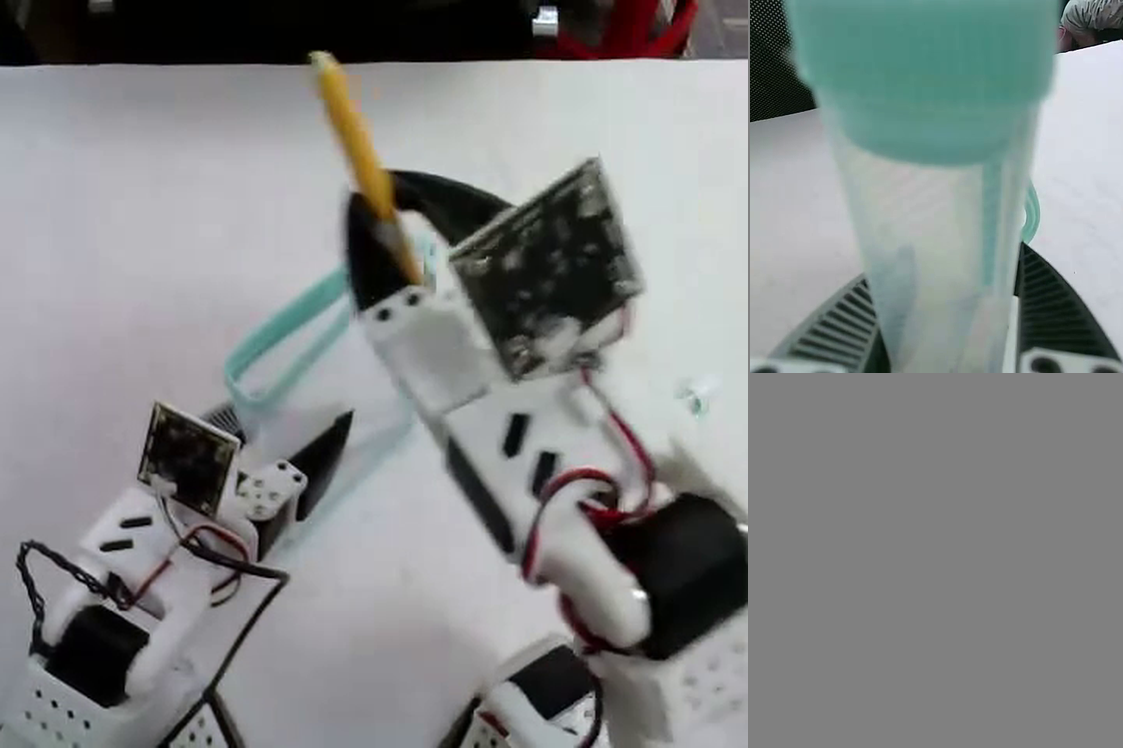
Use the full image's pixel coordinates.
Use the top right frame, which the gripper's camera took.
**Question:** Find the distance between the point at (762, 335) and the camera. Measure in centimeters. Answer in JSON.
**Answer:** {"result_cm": 24.3}

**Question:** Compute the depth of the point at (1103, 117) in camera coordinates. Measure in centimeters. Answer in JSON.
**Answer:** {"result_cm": 42.2}

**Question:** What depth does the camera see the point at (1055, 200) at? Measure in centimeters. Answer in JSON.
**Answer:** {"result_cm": 32.5}

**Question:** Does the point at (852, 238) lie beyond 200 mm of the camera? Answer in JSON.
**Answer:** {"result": true}

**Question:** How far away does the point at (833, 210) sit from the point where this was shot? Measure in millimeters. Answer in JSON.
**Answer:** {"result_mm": 329}

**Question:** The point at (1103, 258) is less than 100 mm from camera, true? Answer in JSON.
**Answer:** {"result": false}

